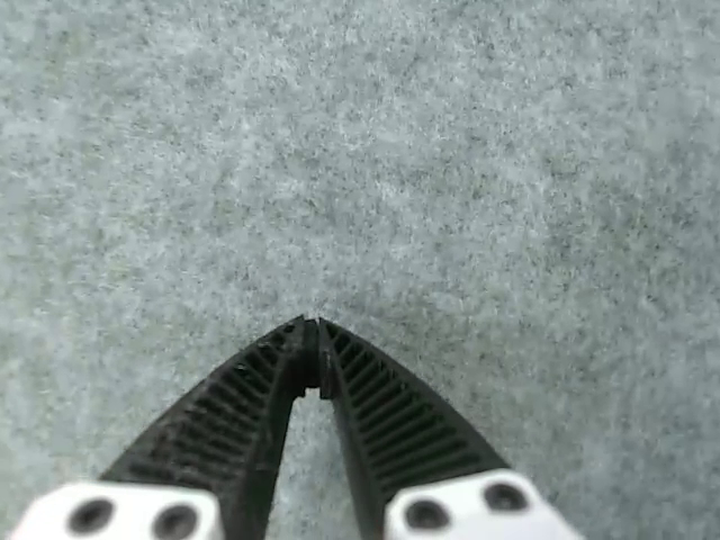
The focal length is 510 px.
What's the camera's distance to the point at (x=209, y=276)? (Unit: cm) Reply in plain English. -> Maybe 14.5 cm.
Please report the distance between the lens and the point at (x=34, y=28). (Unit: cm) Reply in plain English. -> Approximately 15.5 cm.
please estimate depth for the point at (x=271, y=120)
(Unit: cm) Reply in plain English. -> 15.0 cm from the camera.
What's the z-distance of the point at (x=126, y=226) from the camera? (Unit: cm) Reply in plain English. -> The depth is 14.8 cm.
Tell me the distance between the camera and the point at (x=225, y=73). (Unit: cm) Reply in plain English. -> About 15.2 cm from the camera.
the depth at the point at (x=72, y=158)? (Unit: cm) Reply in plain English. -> 15.0 cm.
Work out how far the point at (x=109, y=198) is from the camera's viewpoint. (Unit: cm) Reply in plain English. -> The point at (x=109, y=198) sits about 14.8 cm away.
